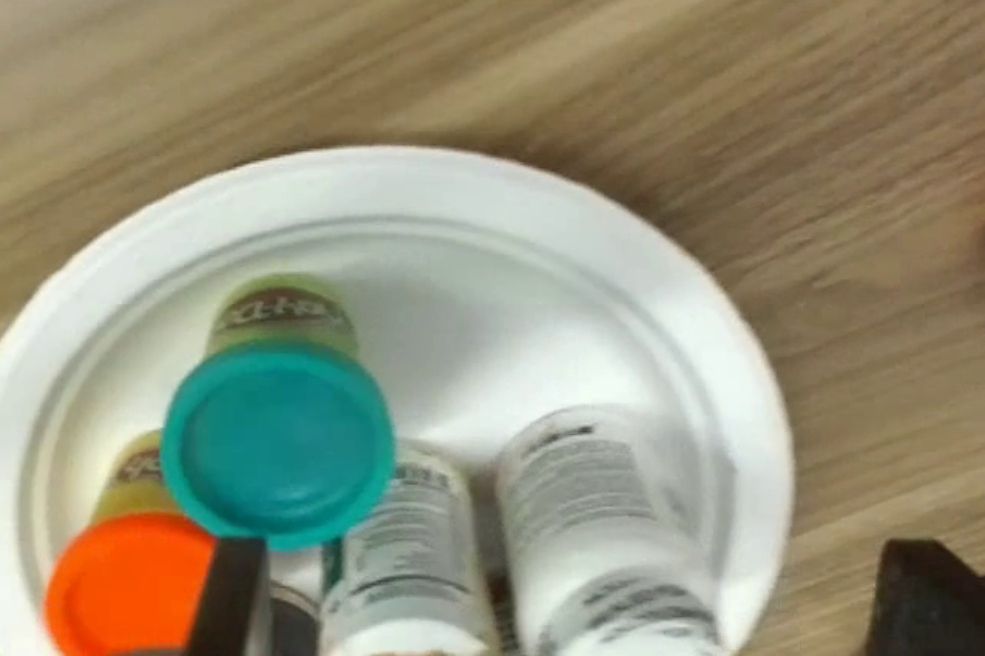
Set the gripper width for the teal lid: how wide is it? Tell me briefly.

The teal lid: about 1.9 inches.

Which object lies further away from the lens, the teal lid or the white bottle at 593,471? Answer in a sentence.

The white bottle is further.

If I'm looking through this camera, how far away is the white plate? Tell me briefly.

11.2 inches, roughly.

